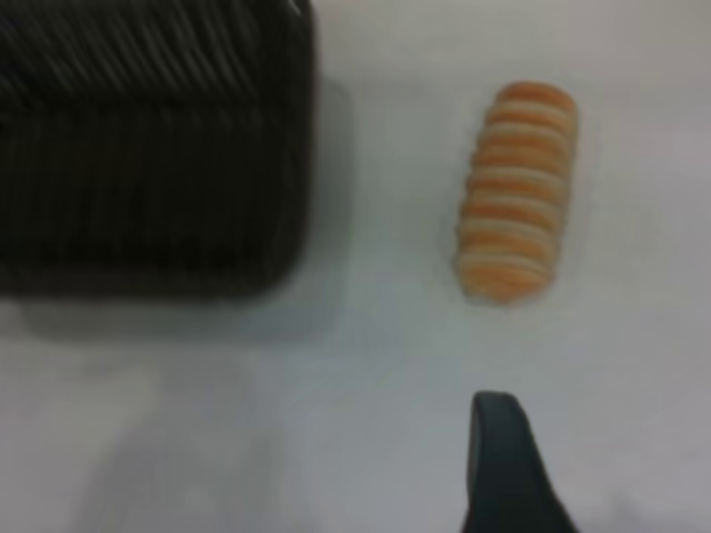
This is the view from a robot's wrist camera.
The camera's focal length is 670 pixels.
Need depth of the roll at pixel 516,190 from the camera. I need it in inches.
16.0

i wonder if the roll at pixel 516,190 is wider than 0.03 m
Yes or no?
yes

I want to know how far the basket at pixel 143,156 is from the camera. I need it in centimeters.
50.3

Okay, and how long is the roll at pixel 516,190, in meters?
0.146

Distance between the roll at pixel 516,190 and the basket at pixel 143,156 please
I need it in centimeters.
27.2

